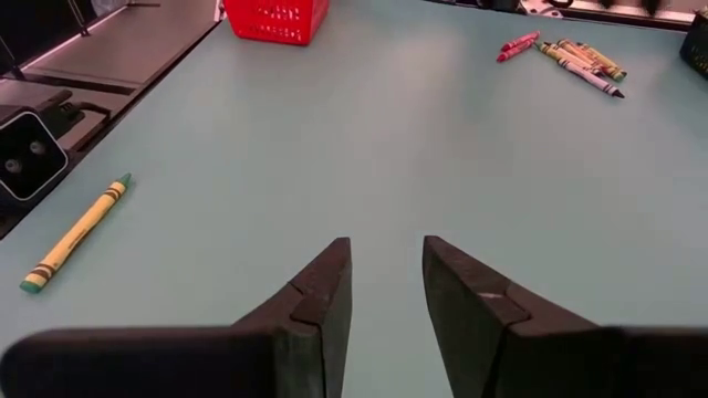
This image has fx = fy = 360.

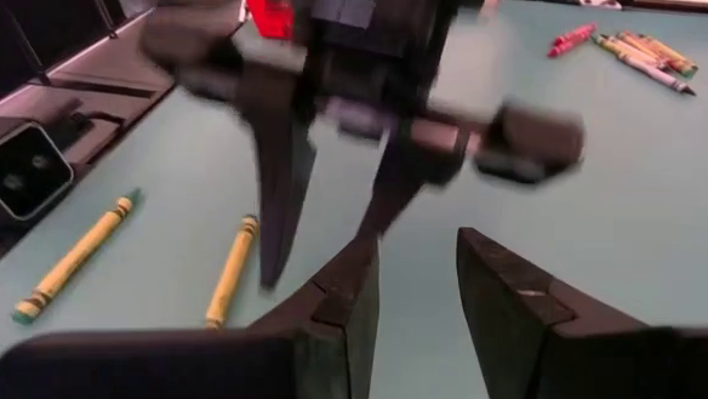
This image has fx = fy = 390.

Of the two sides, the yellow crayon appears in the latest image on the left.
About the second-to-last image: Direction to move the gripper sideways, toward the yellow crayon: left.
